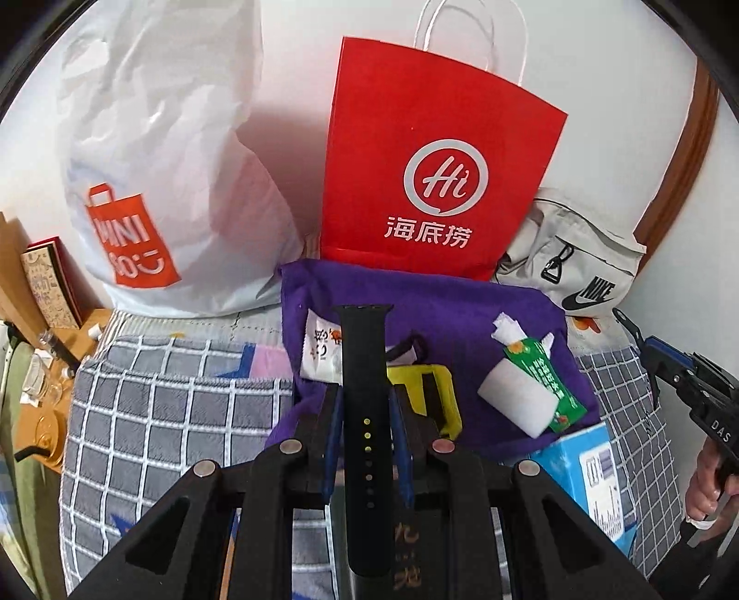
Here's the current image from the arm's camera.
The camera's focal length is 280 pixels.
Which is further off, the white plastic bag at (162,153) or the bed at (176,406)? bed
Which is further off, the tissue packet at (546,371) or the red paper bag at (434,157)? tissue packet
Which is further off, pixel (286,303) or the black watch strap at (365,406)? pixel (286,303)
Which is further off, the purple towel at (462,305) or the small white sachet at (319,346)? purple towel
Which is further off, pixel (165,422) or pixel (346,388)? pixel (165,422)
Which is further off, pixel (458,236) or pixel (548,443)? pixel (458,236)
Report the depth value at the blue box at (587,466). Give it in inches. 7.0
